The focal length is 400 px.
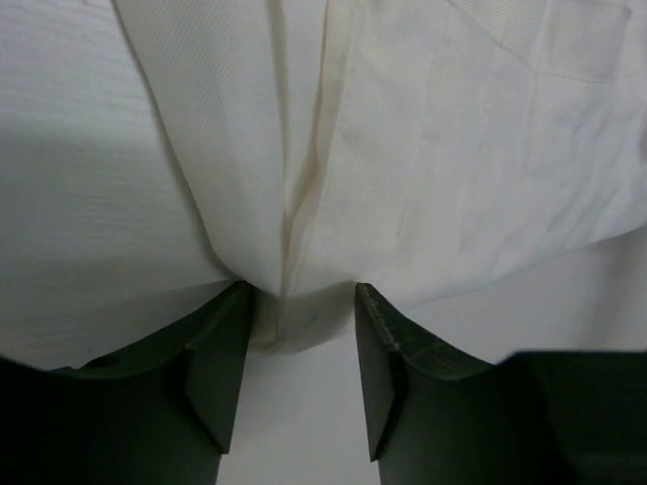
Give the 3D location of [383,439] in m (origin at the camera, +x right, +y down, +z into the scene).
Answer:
(0.015, 0.043, 0.087)

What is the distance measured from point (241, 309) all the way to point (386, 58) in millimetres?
99

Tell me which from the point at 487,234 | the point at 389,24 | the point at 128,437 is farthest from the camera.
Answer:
the point at 487,234

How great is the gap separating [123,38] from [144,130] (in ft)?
0.07

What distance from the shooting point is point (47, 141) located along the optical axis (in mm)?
99

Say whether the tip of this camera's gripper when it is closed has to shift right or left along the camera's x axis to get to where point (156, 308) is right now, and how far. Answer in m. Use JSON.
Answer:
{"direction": "left", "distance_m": 0.047}

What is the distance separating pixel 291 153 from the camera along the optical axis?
127 mm

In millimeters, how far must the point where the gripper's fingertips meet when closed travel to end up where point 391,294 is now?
43

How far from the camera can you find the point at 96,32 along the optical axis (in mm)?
97

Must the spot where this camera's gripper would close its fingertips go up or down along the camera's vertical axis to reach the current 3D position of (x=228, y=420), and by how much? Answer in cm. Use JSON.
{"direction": "down", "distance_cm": 3.4}

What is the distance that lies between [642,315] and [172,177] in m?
0.64

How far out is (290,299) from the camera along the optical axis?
0.458 feet

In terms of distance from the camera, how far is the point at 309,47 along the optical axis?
11.9cm

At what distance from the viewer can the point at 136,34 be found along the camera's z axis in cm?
9.7

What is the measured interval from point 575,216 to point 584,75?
0.09 meters

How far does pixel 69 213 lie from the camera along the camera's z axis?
0.350 feet

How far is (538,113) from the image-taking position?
0.646ft

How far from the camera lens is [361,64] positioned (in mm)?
131

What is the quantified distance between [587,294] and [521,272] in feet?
0.59

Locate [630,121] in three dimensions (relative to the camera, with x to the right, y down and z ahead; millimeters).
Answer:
(203, -80, 253)

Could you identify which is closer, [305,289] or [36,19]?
[36,19]

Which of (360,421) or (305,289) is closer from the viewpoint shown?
(305,289)

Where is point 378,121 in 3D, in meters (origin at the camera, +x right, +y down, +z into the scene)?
(0.022, -0.044, 0.141)

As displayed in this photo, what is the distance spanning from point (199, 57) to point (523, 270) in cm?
22.6

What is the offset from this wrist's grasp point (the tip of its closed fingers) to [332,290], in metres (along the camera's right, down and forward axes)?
(0.011, 0.000, -0.001)

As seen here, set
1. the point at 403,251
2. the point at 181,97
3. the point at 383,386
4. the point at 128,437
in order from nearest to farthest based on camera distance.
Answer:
the point at 128,437 < the point at 383,386 < the point at 181,97 < the point at 403,251

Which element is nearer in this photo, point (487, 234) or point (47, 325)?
point (47, 325)
